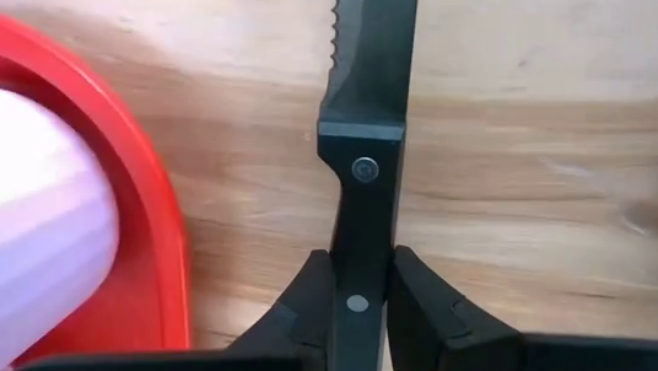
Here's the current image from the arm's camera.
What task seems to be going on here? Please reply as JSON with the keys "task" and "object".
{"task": "grasping or placing", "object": "black-handled serrated knife"}
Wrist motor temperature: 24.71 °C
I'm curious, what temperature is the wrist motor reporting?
24.71 °C
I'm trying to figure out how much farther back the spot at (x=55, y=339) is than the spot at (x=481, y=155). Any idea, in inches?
1.9 in.
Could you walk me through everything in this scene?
A knife with a black handle and a serrated blade lies on a light wooden surface, with its handle between the dark fingers of a gripper. To the left is part of a red, curved-rimmed container holding a smooth, rounded, pale whitish-lavender object.
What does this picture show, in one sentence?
A gripper's dark fingers are at the black handle of a serrated knife on a wooden surface, beside a red container with a pale rounded object in it.
